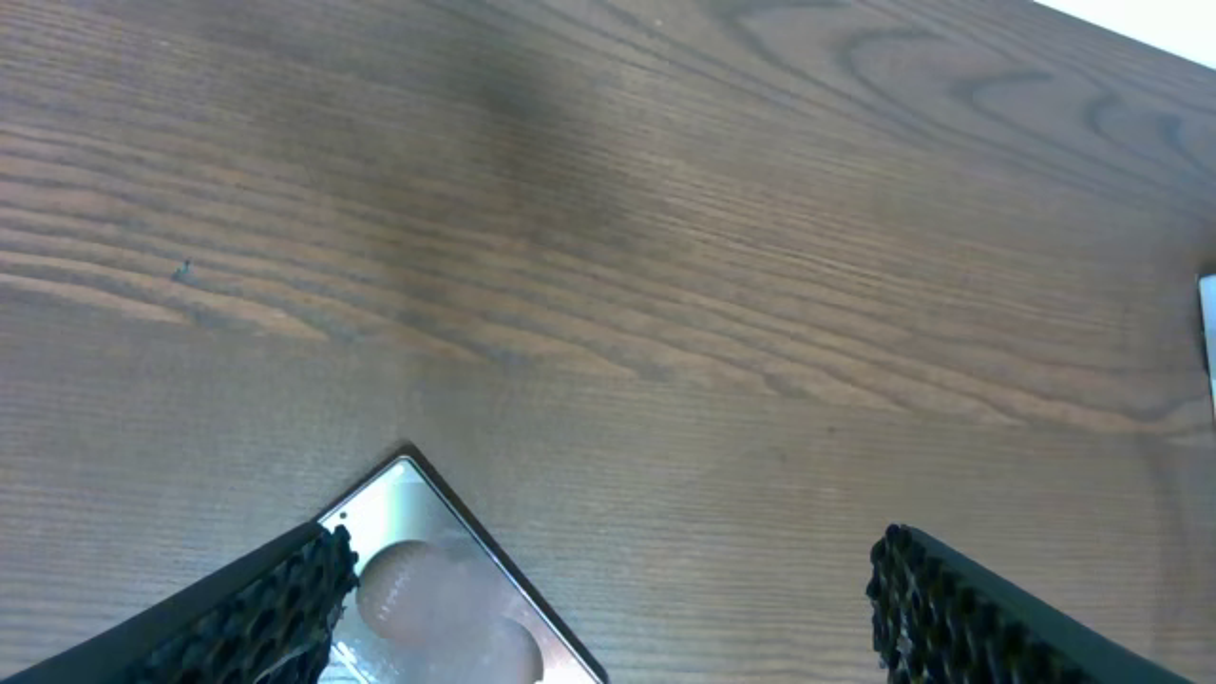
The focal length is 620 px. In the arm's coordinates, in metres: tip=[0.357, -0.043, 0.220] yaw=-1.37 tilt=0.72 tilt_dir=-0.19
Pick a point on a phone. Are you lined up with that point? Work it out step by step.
Phone: at (449, 620)
Where the gripper would land if lowered vertically: (464, 496)
Error right in the picture: about -0.005 m
Error up in the picture: about -0.058 m
Picture right, in the arm's axes = (cos(yaw), sin(yaw)) = (cos(-1.37), sin(-1.37)) = (0.199, -0.980)
Picture up, in the arm's axes = (-sin(yaw), cos(yaw)) = (0.980, 0.199)
Move = error right * picture right + error up * picture up = -0.005 * (0.199, -0.980) + (-0.058) * (0.980, 0.199) = (-0.058, -0.007) m
Goal = tip + move = (0.357, -0.043) + (-0.058, -0.007) = (0.299, -0.050) m
Length of the move = sqrt((-0.058)^2 + (-0.007)^2) = 0.058 m
Lined up (within 0.02 m)? 0.058 >= 0.02, so no
